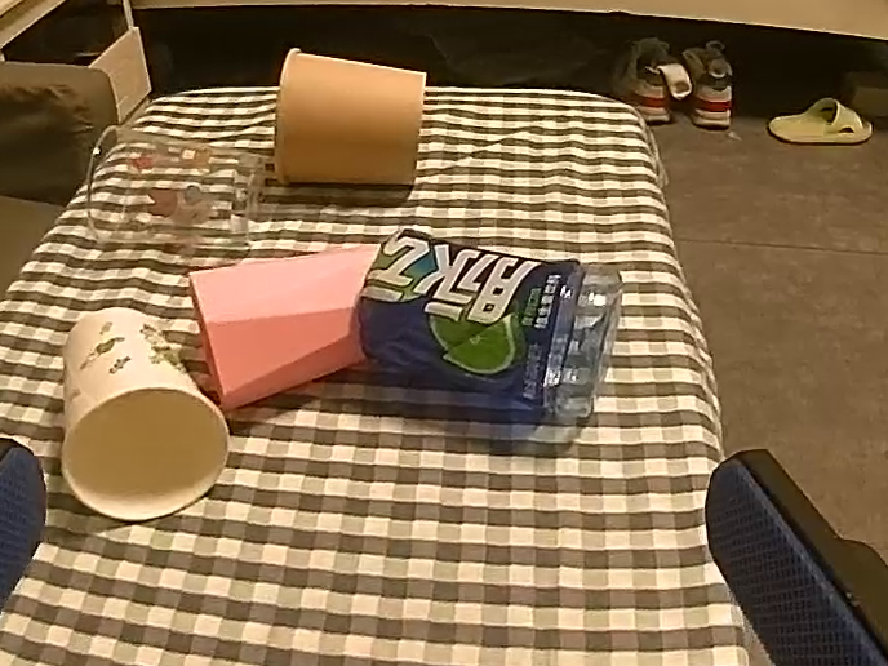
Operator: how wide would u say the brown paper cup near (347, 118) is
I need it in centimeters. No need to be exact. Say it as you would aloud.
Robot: nine centimetres
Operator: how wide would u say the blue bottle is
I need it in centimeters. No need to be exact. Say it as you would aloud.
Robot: seven centimetres
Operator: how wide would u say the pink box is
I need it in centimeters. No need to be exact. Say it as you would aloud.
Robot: seven centimetres
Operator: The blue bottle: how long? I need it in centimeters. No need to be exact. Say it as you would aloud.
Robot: eleven centimetres
